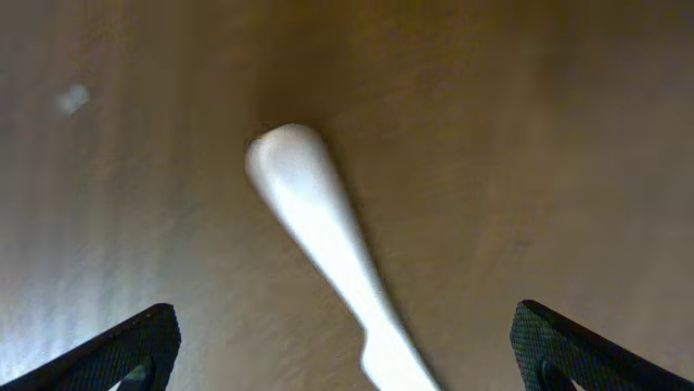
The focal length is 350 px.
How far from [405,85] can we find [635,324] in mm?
194

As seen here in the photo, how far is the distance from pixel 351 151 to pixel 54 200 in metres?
0.10

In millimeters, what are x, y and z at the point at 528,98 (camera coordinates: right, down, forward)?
(72, -39, 141)

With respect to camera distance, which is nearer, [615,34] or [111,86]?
[111,86]

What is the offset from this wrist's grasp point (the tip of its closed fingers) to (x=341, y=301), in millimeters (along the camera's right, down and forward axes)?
(-2, 10, 53)

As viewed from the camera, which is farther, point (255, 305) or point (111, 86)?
point (255, 305)

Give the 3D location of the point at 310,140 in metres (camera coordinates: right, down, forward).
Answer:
(-0.013, -0.020, 0.125)

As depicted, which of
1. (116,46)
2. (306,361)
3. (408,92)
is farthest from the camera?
(306,361)

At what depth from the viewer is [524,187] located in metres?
0.15

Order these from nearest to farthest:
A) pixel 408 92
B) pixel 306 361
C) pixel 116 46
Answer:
pixel 116 46 < pixel 408 92 < pixel 306 361

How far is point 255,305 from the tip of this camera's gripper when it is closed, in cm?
5.8

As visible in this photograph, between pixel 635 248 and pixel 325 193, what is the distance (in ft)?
0.55

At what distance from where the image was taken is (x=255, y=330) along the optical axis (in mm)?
143

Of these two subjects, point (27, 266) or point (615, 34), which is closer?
point (27, 266)

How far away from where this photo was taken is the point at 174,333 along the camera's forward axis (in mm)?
94

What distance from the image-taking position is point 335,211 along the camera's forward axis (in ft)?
0.44

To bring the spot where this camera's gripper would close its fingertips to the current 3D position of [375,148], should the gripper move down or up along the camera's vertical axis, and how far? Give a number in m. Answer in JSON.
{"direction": "up", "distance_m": 0.052}

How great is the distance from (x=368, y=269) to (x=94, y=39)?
0.395ft

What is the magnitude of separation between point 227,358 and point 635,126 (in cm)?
20.5

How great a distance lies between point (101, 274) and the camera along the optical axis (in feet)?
0.40

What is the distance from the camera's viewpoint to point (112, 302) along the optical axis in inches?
4.96

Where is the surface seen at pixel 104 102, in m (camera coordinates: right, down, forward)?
(-0.075, -0.029, 0.108)

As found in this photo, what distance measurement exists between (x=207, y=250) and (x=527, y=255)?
0.14 meters

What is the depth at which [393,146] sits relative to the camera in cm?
13.3

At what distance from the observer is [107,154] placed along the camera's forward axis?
112 millimetres

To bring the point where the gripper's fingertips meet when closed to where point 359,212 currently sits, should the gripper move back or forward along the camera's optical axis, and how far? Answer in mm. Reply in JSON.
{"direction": "forward", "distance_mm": 43}

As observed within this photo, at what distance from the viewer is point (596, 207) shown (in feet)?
0.54
